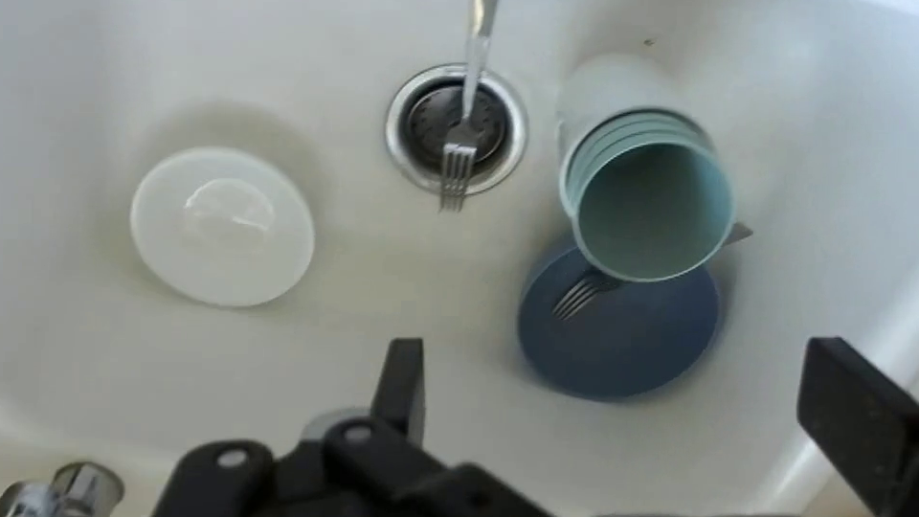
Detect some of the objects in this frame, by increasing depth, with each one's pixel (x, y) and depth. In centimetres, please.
1. light green cup: [647, 196]; 45.7 cm
2. white bowl: [219, 226]; 55.5 cm
3. metal sink drain: [421, 114]; 55.5 cm
4. silver fork: [593, 282]; 61.7 cm
5. blue plate: [633, 339]; 63.1 cm

